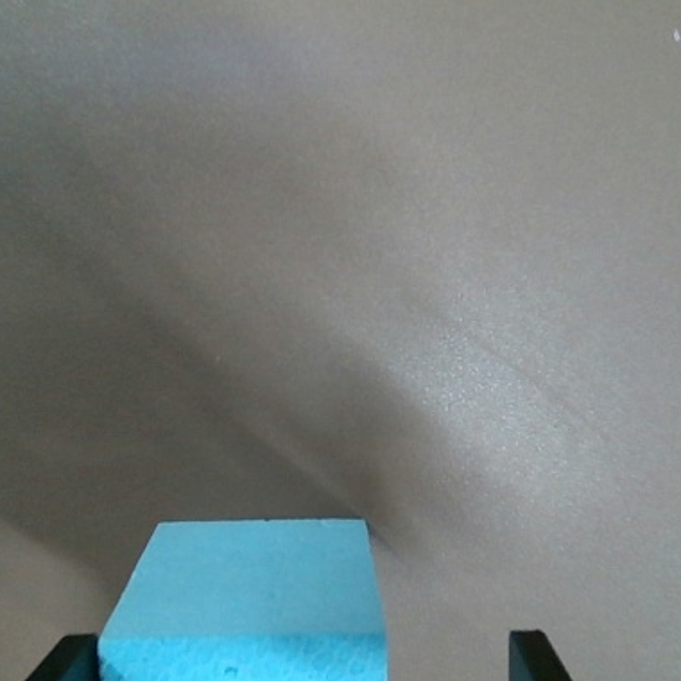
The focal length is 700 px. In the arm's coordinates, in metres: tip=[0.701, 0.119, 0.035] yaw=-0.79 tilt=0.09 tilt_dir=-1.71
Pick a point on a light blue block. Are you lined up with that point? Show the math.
Light blue block: at (251, 671)
Where the gripper would land: (306, 640)
Gap right in the picture ≈ -0.011 m
Gap up in the picture ≈ 0.010 m (measured parallel to the ground, though from here the point appears below the landing spot)
Picture right, in the arm's axes = (cos(yaw), sin(yaw)) = (cos(-0.79), sin(-0.79)) = (0.704, -0.710)
Picture up, in the arm's axes = (-sin(yaw), cos(yaw)) = (0.710, 0.704)
Move = gap right × picture right + gap up × picture up = -0.011 × (0.704, -0.710) + 0.010 × (0.710, 0.704) = (-0.001, 0.015) m
Target = tip + move = (0.701, 0.119) + (-0.001, 0.015) = (0.700, 0.134) m
Distance to move = √((-0.001)² + 0.015²) = 0.015 m
Lined up (within 0.02 m)? 0.015 < 0.02, so yes
